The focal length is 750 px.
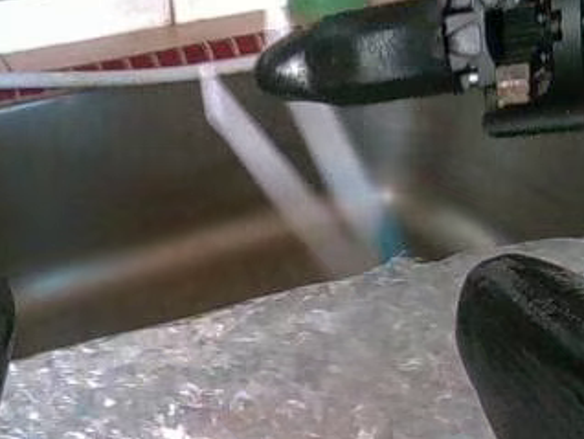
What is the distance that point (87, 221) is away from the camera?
49.5cm

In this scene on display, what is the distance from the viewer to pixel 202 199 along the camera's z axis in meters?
0.54

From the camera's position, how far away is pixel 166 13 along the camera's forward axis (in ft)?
1.86

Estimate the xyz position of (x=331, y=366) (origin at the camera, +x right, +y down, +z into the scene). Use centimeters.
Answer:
(0.8, 3.3, 16.6)

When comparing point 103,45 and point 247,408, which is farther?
point 103,45

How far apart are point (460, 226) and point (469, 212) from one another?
1.2cm

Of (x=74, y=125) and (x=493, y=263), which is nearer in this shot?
(x=493, y=263)

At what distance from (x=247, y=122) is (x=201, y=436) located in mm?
393

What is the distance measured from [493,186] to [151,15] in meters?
0.28

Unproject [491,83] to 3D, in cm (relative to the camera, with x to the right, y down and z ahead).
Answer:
(5.7, -3.9, 22.7)

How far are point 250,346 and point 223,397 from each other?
0.053ft

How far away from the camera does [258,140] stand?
0.54m

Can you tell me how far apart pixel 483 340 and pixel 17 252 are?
42.5 cm

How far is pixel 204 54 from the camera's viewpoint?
51.2cm

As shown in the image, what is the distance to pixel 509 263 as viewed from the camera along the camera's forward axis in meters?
0.10

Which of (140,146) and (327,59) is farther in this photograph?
(140,146)

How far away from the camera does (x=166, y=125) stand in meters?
0.50

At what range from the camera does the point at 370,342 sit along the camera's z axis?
0.17 metres

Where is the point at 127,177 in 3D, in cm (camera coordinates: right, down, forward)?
(-11.3, -2.9, 49.7)

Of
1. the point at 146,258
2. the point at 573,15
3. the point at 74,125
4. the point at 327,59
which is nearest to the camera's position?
the point at 573,15

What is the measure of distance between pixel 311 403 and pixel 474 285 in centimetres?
6.3

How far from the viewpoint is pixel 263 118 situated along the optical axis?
529 mm

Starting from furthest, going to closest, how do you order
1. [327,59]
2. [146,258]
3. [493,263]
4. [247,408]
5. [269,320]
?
[146,258] → [327,59] → [269,320] → [247,408] → [493,263]
